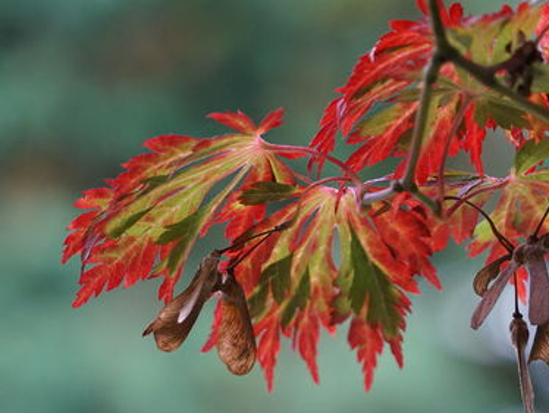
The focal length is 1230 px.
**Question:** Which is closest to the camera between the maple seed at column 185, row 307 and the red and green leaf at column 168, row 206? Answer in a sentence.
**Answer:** The maple seed is the nearer one.

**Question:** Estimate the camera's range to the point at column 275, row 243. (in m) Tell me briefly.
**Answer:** 0.318 meters.

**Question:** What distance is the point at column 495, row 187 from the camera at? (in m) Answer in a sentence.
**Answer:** Its depth is about 0.319 meters.

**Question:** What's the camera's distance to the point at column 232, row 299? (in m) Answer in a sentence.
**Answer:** Its depth is about 0.283 meters.

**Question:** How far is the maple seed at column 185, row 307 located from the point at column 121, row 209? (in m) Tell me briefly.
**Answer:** Straight line: 0.041 meters.

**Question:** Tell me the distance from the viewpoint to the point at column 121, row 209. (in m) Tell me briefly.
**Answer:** Roughly 0.300 meters from the viewpoint.

